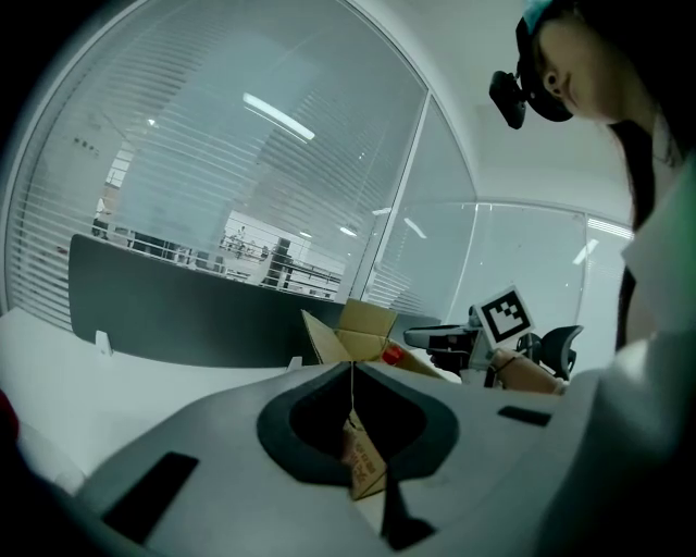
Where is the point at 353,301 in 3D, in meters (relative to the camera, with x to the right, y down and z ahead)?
(0.009, 0.054, 0.409)

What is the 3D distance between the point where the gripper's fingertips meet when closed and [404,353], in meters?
0.374

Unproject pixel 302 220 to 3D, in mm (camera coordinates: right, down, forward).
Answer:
(-143, -182, 464)

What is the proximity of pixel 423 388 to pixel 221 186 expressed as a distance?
1.690 feet

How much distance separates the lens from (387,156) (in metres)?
0.576

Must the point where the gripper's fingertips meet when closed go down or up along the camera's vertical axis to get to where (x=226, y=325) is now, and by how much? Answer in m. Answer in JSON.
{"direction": "down", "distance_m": 0.056}

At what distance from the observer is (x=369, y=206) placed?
59.1 centimetres

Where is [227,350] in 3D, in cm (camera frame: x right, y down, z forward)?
(-31.8, 18.2, 34.7)

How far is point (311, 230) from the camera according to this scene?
1.603ft

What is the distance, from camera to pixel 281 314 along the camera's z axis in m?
0.422

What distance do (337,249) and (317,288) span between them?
6.05 inches

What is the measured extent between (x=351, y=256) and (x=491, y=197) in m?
1.768

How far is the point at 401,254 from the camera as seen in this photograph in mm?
753

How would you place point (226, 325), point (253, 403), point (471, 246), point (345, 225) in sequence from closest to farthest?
point (253, 403) < point (226, 325) < point (345, 225) < point (471, 246)

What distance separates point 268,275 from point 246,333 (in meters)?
0.170

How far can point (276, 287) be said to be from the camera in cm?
46.5

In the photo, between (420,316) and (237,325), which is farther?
(420,316)

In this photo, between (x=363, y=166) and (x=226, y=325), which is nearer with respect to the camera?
(x=226, y=325)

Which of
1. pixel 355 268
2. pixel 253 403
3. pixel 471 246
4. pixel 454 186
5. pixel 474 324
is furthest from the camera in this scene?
pixel 471 246

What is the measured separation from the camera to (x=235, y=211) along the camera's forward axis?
0.351 m

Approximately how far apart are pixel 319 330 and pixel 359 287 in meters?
0.350

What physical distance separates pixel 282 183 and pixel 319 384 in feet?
1.613

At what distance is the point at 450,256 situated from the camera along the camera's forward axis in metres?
1.171

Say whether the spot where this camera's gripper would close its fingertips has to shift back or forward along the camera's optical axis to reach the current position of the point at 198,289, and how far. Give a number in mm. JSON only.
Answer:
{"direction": "forward", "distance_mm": 171}

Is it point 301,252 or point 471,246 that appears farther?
point 471,246

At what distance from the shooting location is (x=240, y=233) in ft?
1.228

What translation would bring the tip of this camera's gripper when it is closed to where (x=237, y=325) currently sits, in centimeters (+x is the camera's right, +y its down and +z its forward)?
(-28.9, 5.9, 24.3)
